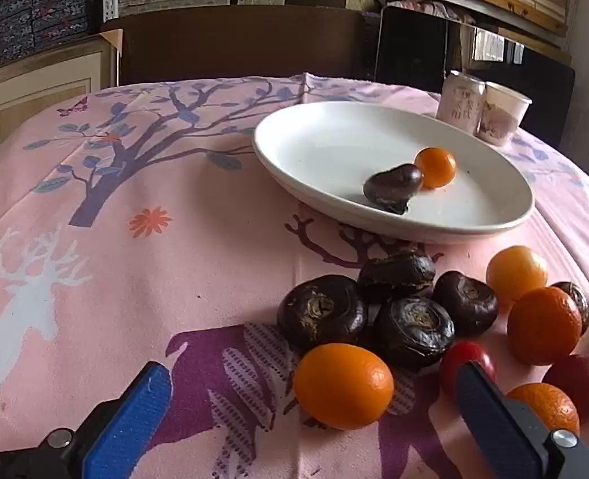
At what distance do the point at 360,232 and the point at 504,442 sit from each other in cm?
18.5

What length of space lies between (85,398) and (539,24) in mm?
1731

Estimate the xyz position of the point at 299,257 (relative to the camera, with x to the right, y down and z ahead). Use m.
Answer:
(0.003, 0.011, 0.218)

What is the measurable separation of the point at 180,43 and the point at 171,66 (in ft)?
0.27

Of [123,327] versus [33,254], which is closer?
[123,327]

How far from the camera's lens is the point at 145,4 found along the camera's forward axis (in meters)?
0.92

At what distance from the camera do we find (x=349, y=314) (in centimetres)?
16.0

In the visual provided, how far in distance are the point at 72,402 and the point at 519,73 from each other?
61.52 inches

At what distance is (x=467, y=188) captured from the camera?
0.30m

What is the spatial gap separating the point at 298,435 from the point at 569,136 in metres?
1.79

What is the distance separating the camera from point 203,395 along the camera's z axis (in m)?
0.14

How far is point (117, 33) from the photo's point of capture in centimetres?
88.0

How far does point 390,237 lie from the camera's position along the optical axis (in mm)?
242

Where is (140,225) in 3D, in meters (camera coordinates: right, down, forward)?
(-0.110, -0.011, 0.233)

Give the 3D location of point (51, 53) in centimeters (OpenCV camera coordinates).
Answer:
(-82.4, -64.9, 84.1)

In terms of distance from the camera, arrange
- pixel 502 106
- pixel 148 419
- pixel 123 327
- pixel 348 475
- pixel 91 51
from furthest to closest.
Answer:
pixel 91 51, pixel 502 106, pixel 123 327, pixel 348 475, pixel 148 419

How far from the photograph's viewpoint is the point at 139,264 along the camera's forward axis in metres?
0.20

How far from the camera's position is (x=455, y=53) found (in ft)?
3.35

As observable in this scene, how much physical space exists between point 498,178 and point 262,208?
0.24 m

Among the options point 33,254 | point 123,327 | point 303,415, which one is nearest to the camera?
point 303,415

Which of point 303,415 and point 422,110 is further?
point 422,110

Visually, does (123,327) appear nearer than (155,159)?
Yes

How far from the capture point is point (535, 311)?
15.0cm
